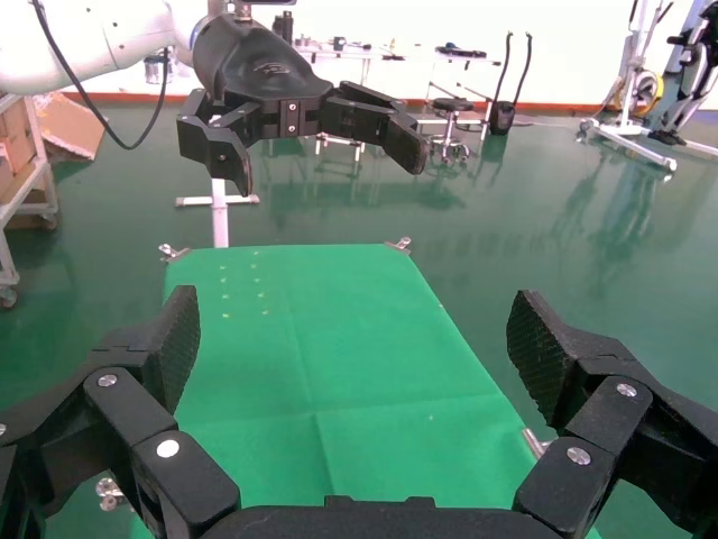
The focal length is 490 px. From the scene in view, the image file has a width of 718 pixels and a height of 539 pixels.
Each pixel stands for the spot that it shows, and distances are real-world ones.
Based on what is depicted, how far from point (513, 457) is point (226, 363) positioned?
485mm

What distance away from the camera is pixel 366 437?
0.734m

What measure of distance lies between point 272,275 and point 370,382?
1.239 ft

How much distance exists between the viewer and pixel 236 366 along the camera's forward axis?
2.753 feet

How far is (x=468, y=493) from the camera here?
0.665 meters

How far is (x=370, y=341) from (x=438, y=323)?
0.478ft

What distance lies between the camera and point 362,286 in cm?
106.8

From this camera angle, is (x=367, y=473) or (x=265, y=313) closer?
(x=367, y=473)

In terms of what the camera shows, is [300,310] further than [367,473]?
Yes

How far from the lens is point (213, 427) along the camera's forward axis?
2.393 ft

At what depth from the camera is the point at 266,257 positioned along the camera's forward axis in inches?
45.08

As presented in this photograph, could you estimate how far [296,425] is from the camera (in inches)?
29.32

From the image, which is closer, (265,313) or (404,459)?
(404,459)

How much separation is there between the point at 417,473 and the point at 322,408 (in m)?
0.178

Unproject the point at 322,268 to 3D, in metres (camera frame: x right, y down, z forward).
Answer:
(-0.085, -0.001, 1.119)

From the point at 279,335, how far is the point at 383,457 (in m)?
0.319

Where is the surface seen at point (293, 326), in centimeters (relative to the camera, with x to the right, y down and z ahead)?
(-12.8, 11.0, 94.3)

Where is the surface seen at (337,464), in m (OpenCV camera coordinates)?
(-0.032, 0.277, 0.692)

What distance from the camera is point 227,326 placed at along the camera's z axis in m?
0.930

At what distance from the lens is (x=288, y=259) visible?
1.144 meters

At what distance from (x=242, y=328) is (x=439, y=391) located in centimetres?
38.1
